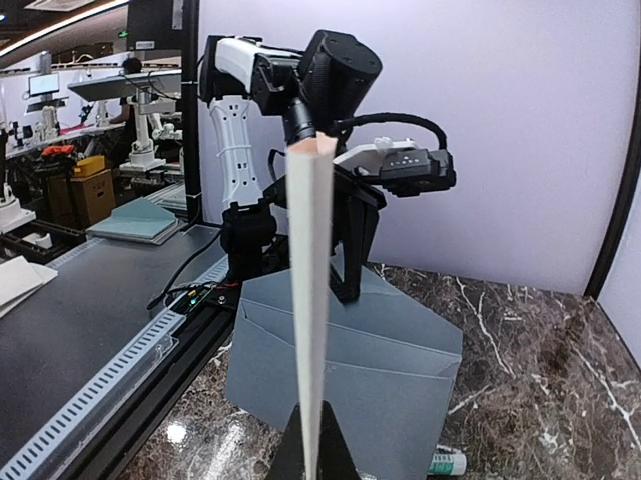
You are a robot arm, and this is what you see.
(1) Give the depth of the point at <90, 84> relative to the camera.
Solution: 0.739 m
(2) Please report the distance between the lens and the point at <361, 352>.
Solution: 0.242 m
(3) What's the z-distance of the point at <505, 297> from the camera?
Solution: 0.606 m
